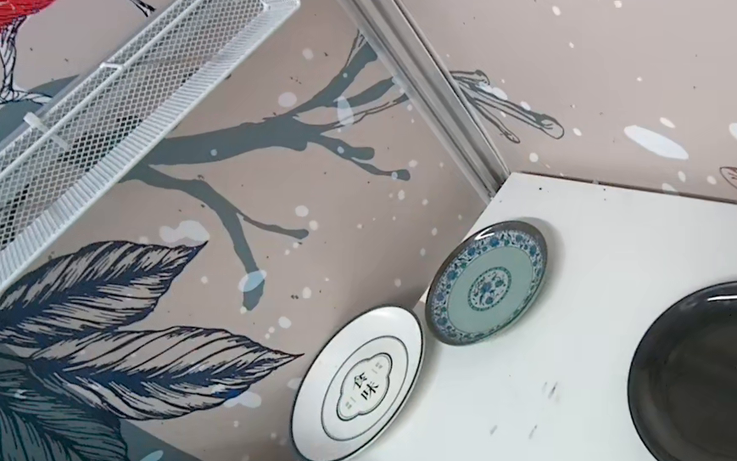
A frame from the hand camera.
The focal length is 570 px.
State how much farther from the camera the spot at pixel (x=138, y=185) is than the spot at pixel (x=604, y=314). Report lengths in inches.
~4.9 in
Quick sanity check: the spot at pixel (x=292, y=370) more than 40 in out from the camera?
no
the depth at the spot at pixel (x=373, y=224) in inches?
~28.1 in
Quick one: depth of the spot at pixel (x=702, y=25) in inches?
~15.0 in
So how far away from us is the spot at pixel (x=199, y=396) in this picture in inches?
~25.8 in
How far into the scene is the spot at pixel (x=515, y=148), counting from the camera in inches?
~27.3 in
